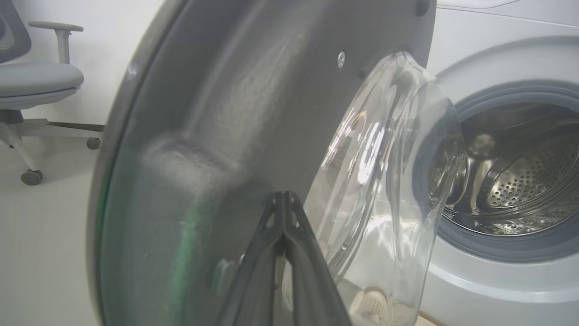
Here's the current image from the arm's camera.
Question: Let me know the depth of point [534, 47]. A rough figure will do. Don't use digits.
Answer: Thirty centimetres.

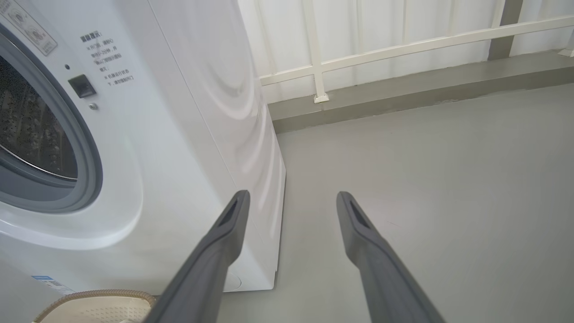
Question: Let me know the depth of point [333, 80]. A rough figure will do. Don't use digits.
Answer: One hundred two centimetres.

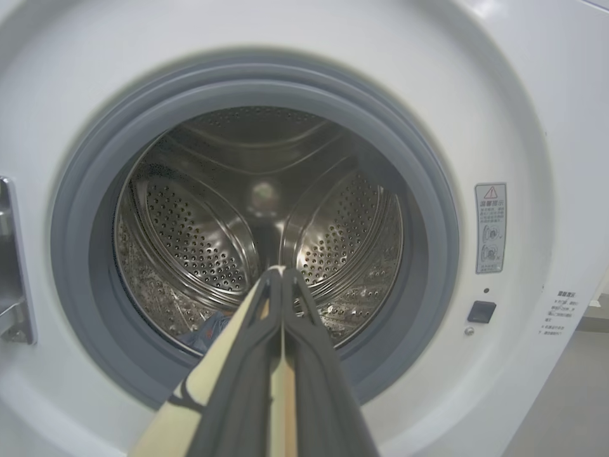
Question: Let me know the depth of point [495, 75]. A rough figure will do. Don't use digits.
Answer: Twenty centimetres.

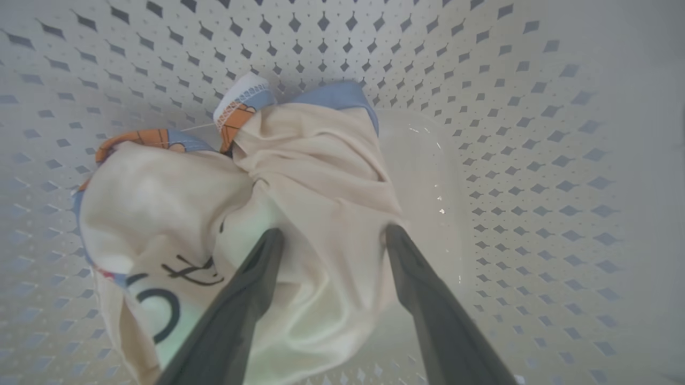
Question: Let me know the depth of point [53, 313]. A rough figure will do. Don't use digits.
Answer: Twelve centimetres.

